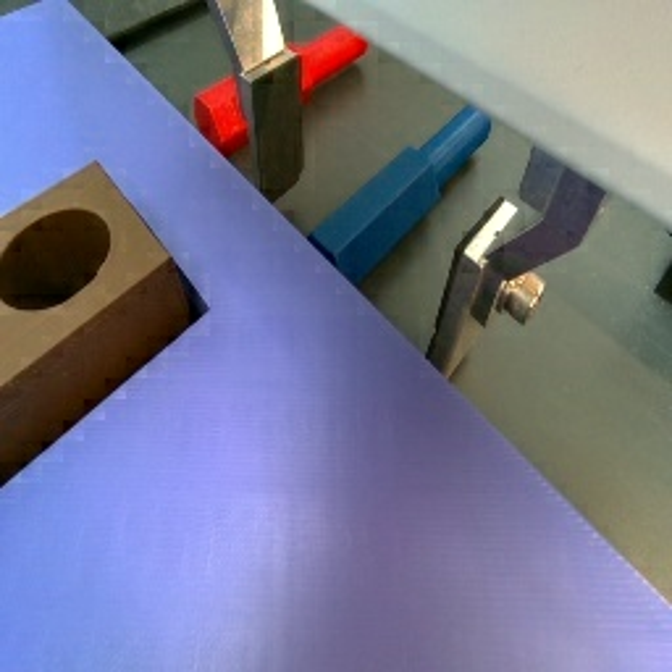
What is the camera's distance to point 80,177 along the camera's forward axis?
0.267 feet

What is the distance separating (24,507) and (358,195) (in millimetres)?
118

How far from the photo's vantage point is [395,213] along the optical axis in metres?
0.15

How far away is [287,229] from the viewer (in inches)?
3.50

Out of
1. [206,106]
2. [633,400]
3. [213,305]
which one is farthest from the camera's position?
[206,106]

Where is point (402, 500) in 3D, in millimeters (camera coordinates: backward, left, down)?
(-62, -11, 18)

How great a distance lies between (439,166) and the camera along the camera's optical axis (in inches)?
6.50

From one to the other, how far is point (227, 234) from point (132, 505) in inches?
1.78

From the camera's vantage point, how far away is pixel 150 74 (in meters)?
0.23

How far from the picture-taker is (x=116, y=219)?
7.6 cm

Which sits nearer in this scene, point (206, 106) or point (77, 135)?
point (77, 135)

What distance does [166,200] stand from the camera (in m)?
0.09

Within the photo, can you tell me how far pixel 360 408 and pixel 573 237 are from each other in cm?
5.9

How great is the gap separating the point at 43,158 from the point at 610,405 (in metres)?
0.17

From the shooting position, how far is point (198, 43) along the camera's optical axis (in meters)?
0.24

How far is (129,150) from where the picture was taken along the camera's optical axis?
10.3 centimetres

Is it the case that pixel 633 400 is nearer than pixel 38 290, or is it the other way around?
pixel 38 290

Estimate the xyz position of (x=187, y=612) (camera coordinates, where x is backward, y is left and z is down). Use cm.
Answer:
(-5.5, 1.9, 2.8)

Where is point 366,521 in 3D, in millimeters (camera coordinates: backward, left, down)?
(-60, -6, 20)

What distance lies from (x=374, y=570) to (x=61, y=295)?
0.07 meters

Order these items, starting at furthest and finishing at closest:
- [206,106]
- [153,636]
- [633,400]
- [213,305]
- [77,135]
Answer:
[206,106] → [633,400] → [77,135] → [213,305] → [153,636]

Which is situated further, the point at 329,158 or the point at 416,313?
the point at 329,158

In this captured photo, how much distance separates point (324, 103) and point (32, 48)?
0.13m
